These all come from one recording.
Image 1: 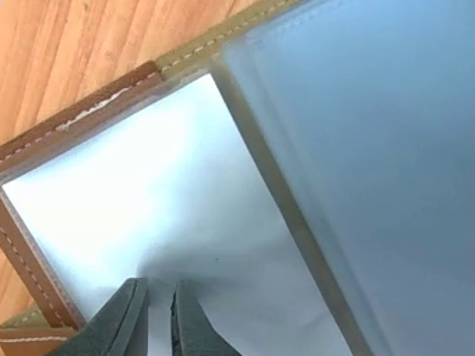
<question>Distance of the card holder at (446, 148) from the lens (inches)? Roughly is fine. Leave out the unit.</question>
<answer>5</answer>
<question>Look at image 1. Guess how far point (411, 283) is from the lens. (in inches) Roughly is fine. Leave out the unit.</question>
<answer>6</answer>
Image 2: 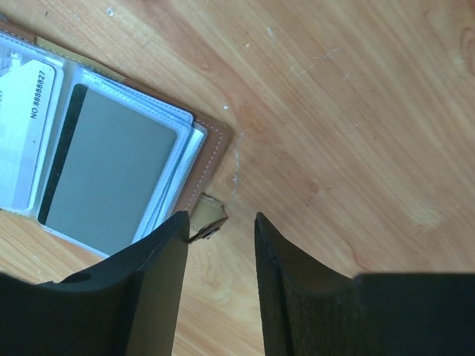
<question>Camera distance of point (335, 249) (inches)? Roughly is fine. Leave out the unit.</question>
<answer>8</answer>
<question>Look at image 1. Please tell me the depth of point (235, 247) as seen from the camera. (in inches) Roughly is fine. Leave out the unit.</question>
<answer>6</answer>
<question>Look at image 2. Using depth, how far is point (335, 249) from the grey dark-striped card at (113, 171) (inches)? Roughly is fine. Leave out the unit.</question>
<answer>5</answer>
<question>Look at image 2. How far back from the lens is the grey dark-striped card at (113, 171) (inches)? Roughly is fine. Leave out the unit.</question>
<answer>6</answer>
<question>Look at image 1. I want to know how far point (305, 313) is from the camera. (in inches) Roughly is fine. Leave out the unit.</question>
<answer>6</answer>
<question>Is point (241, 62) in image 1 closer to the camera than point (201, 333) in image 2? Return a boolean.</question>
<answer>True</answer>
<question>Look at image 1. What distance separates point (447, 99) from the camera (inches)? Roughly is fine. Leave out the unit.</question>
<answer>5</answer>
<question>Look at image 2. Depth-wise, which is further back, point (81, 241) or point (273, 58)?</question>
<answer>point (81, 241)</answer>
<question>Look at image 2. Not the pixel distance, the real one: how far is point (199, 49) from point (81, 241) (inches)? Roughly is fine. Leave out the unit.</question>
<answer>5</answer>
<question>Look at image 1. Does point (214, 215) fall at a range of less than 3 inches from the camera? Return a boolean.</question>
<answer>False</answer>
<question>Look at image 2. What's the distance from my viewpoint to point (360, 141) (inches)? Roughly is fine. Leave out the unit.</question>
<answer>6</answer>
